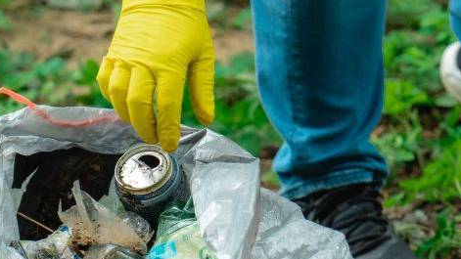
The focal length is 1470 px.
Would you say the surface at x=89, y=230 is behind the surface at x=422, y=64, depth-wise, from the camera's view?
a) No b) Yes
a

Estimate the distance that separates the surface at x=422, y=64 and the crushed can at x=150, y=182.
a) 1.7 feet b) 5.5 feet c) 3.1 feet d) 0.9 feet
c

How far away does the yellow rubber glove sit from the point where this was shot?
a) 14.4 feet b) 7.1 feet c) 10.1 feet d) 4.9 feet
d

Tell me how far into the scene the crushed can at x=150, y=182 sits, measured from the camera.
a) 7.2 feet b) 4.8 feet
b

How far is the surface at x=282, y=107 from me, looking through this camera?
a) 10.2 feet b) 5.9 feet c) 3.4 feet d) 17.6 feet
b

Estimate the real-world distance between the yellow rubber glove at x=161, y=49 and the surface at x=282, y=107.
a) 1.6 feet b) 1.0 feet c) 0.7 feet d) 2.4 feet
b

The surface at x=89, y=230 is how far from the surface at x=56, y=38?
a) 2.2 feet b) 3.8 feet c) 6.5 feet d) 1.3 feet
b

